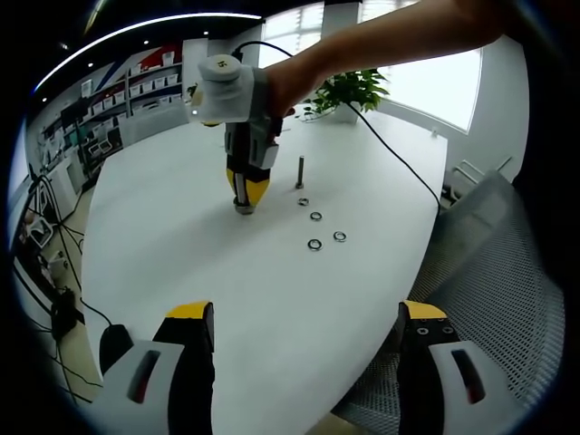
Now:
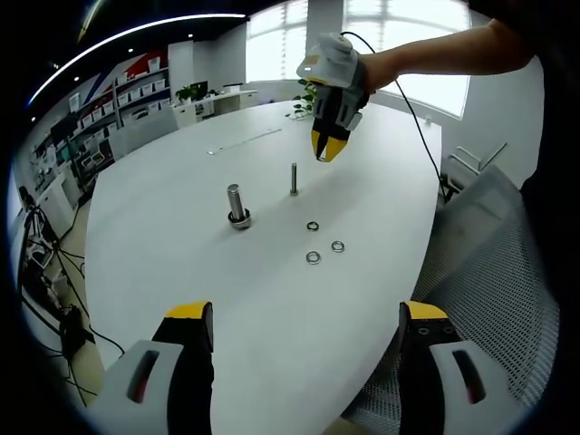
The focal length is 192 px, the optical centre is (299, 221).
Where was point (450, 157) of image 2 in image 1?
[455, 169]
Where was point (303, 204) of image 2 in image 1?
[307, 195]
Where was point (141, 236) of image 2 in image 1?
[144, 216]
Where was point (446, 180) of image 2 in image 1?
[449, 193]
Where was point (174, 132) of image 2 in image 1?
[183, 126]
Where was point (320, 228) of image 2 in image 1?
[323, 219]
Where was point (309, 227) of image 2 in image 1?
[312, 216]
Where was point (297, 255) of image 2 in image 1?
[299, 242]
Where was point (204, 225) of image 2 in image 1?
[208, 208]
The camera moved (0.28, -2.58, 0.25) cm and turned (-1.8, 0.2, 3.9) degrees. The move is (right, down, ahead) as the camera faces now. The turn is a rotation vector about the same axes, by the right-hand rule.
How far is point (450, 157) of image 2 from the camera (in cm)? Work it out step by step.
Match in image 1: (455, 169)
Lens distortion: too large to triangulate
Depth: about 114.6 cm
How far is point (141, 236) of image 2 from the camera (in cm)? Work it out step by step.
Match in image 1: (144, 216)
Lens distortion: too large to triangulate
Depth: about 25.9 cm
